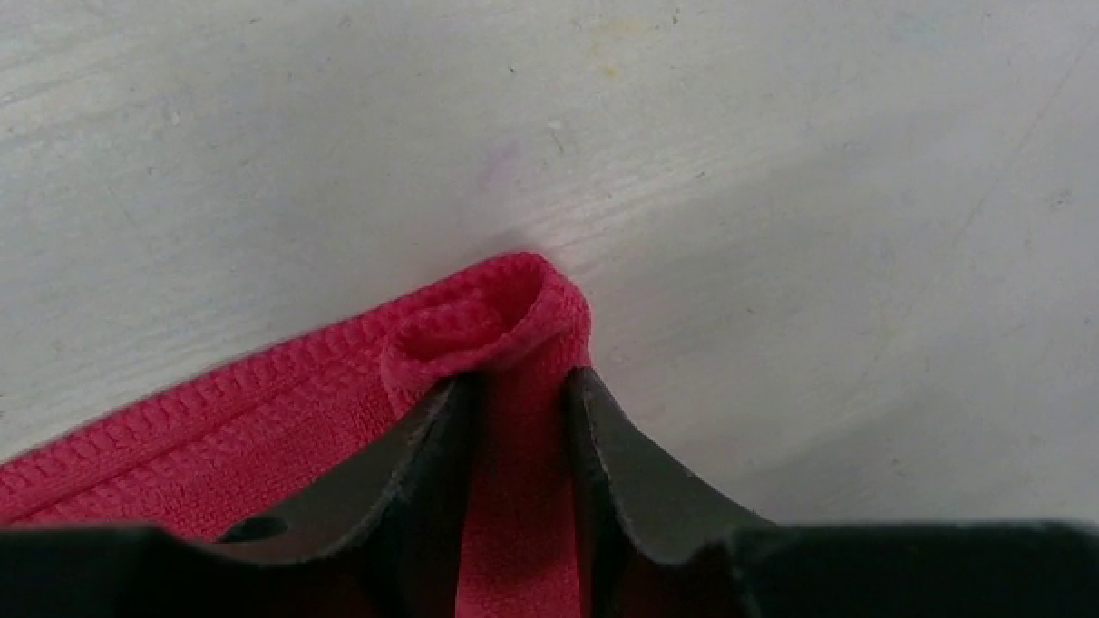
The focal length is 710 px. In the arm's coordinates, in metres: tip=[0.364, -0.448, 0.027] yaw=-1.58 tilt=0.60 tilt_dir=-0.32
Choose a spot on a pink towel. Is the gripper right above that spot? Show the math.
Pink towel: at (209, 452)
Going straight down, the gripper lands at: (522, 375)
Error right in the picture: about -0.066 m
Error up in the picture: about -0.017 m
Picture right, in the arm's axes = (cos(yaw), sin(yaw)) = (cos(-1.58), sin(-1.58)) = (-0.009, -1.000)
Picture up, in the arm's axes = (-sin(yaw), cos(yaw)) = (1.000, -0.009)
Move = error right * picture right + error up * picture up = -0.066 * (-0.009, -1.000) + (-0.017) * (1.000, -0.009) = (-0.016, 0.066) m
Goal = tip + move = (0.364, -0.448) + (-0.016, 0.066) = (0.348, -0.382) m
Length of the move = sqrt((-0.016)^2 + 0.066^2) = 0.068 m
Lined up (within 0.02 m)? 0.068 >= 0.02, so no
